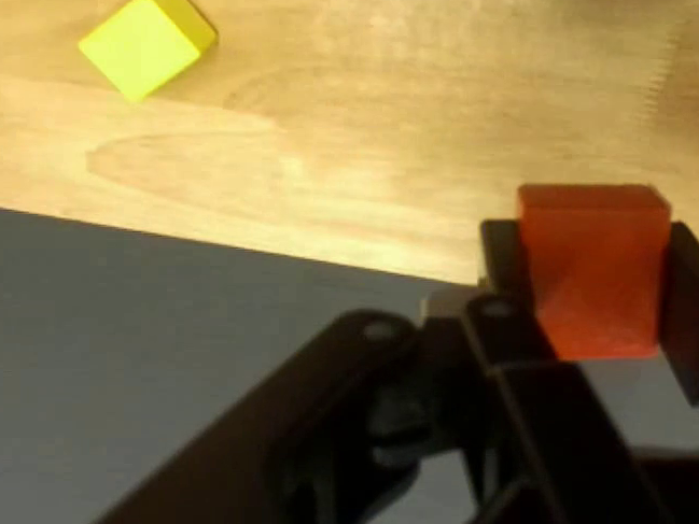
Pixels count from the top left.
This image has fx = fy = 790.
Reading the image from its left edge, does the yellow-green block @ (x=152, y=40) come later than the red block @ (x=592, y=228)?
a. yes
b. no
b
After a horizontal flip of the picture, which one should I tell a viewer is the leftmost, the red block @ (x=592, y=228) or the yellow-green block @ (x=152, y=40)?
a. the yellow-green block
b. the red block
b
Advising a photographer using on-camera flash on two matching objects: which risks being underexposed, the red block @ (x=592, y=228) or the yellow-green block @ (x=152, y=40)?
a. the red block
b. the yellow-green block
b
